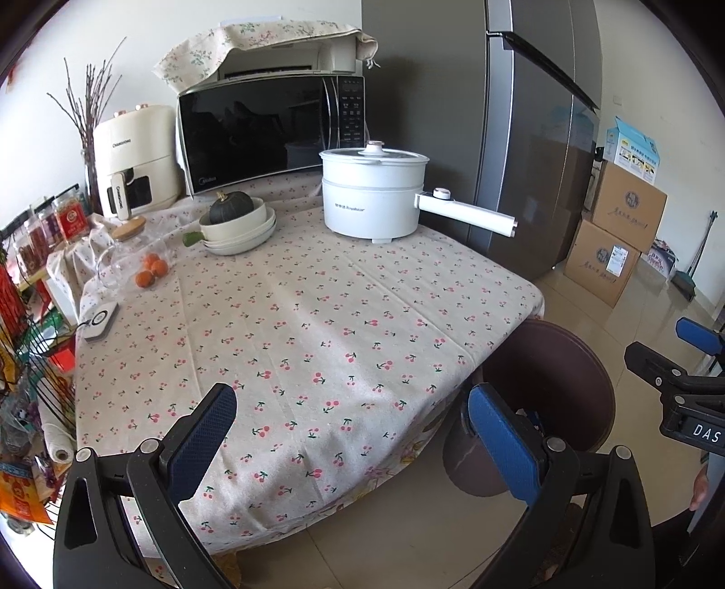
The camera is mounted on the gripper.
Find the distance between the microwave at (x=271, y=131) and the air fryer at (x=136, y=164). Measure in millimeters. 347
Find the distance between the white electric pot at (x=375, y=195) and the spot at (x=317, y=388). Measure in millimeters. 372
Find the distance between the cherry-print cloth at (x=317, y=326) and the spot at (x=340, y=229). Measure in millimeters. 277
Find the distance between the pumpkin at (x=231, y=207) and the spot at (x=145, y=166). Measure in millimeters. 289
Find the distance between the spot at (x=430, y=510) and the spot at (x=176, y=316). Measure in millimeters. 579
Find the distance between the spot at (x=193, y=504) and the spot at (x=551, y=120). Measure in millimeters. 1050
Work out how far the cherry-print cloth at (x=317, y=326) is from the camera's viewpoint. Measure in millimeters. 364
